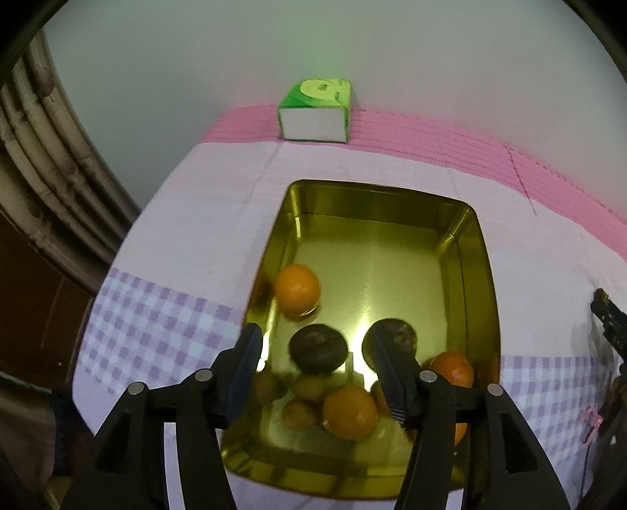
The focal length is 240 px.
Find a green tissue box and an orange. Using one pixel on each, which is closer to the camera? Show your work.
Green tissue box: pixel (316, 110), depth ≈ 27.1 cm
Orange: pixel (297, 289), depth ≈ 17.3 cm
Comparison: 17.3 < 27.1
Closer to the camera: orange
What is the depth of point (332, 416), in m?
0.131
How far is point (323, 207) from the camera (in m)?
0.229
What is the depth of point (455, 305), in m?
0.188
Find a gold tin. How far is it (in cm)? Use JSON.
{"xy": [476, 275], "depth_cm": 17.1}
